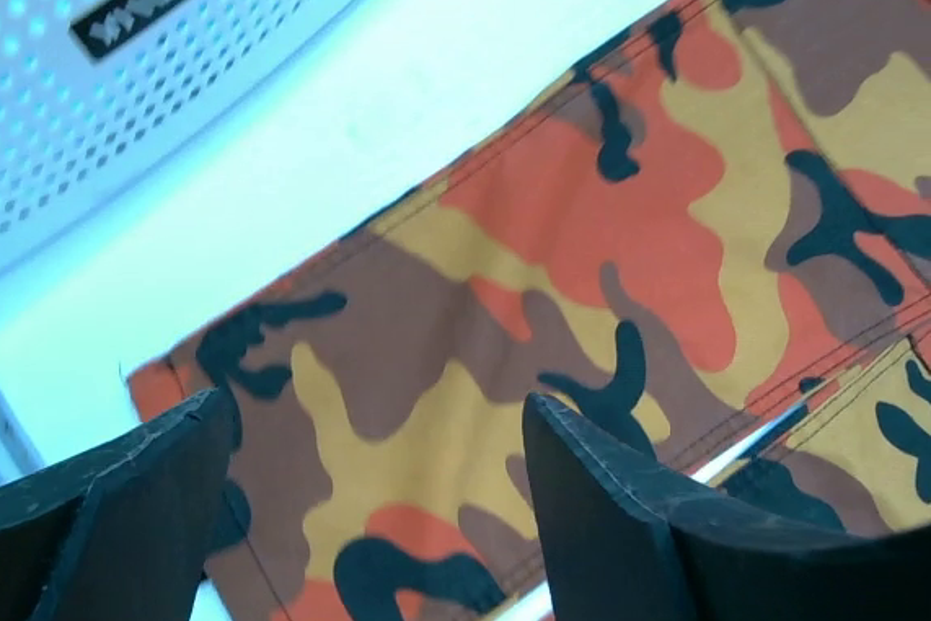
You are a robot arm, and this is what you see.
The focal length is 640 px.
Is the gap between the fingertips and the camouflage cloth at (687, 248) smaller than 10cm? no
